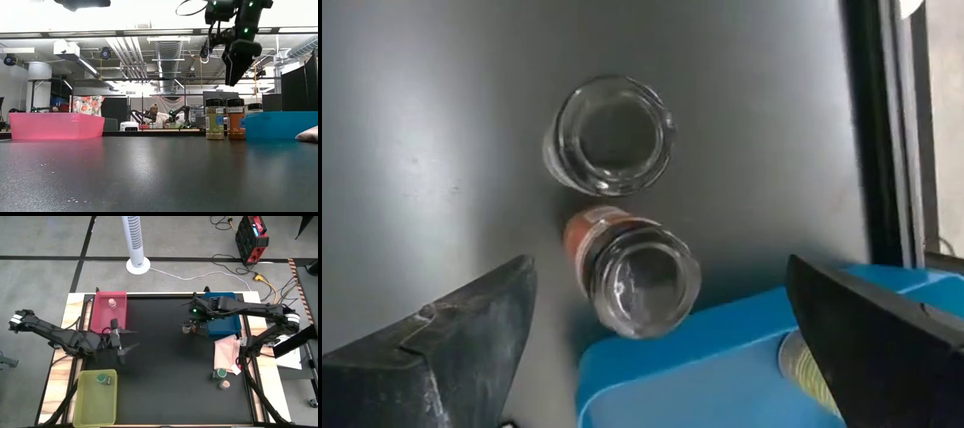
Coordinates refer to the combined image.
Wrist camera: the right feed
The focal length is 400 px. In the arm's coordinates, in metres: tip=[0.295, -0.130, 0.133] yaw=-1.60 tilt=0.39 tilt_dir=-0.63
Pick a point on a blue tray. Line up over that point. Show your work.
Blue tray: at (756, 357)
Spot straight below the gripper: (638, 254)
Offset right in the picture ~ 0.115 m
Offset up in the picture ~ -0.096 m
Picture right, in the arm's axes = (cos(yaw), sin(yaw)) = (cos(-1.60), sin(-1.60)) = (-0.029, -1.000)
Picture up, in the arm's axes = (-sin(yaw), cos(yaw)) = (1.000, -0.029)
Move = offset right * picture right + offset up * picture up = 0.115 * (-0.029, -1.000) + (-0.096) * (1.000, -0.029) = (-0.099, -0.112) m
New position = tip + move = (0.295, -0.130) + (-0.099, -0.112) = (0.196, -0.242) m
Distance to move = sqrt((-0.099)**2 + (-0.112)**2) = 0.149 m
Lined up before the move (within 0.02 m)? 0.149 >= 0.02, so no
